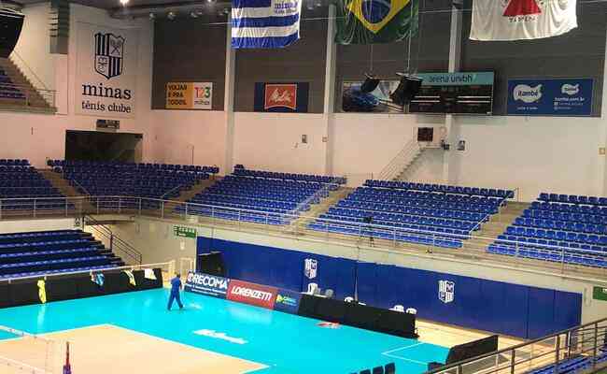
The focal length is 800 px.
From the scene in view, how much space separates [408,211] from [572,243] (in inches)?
273

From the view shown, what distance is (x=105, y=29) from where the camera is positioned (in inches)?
1545

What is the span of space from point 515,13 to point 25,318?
53.8 feet

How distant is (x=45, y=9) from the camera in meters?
37.8

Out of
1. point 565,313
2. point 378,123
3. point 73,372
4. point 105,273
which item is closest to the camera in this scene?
point 73,372

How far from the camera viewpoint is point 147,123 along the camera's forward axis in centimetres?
4166

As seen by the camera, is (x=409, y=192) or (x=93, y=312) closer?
(x=93, y=312)

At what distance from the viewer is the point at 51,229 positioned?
32.5 metres

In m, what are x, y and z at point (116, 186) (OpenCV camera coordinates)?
(-8.63, -0.02, 36.91)

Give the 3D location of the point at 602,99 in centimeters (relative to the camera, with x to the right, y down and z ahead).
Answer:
(1045, -305, 2794)

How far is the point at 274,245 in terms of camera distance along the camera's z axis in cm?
3061

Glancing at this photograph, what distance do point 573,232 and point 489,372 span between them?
11943 millimetres

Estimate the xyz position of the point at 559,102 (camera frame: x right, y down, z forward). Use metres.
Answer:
(9.33, -3.08, 29.12)

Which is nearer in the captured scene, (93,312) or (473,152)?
(93,312)

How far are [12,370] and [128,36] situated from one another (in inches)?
1002

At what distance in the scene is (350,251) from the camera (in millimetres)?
28406

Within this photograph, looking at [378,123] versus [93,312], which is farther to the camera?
[378,123]

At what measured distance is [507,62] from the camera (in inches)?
1195

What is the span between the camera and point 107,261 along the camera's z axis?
31500 millimetres

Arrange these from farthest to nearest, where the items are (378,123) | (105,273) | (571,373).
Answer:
(378,123) → (105,273) → (571,373)

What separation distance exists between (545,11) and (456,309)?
1073 cm

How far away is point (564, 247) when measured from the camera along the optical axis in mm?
23672

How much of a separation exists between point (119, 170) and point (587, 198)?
22196 millimetres
